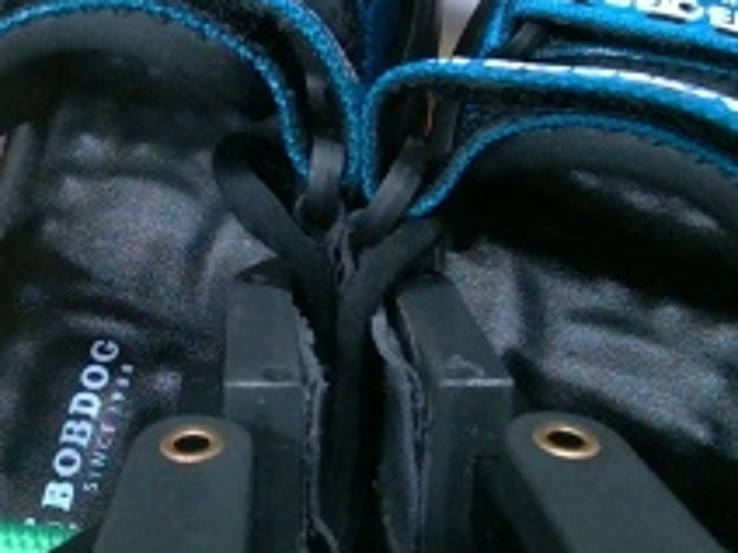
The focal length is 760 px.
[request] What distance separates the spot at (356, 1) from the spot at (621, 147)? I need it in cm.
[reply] 5.0 centimetres
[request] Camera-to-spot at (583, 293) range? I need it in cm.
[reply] 13.8 centimetres
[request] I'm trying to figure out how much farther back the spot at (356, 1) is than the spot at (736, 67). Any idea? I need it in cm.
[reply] 2.0 centimetres
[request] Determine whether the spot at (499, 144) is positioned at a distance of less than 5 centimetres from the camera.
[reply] nope
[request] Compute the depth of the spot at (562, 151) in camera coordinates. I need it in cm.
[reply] 9.8 centimetres
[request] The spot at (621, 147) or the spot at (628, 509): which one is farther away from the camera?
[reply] the spot at (621, 147)
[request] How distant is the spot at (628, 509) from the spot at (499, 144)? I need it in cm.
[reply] 5.1 centimetres
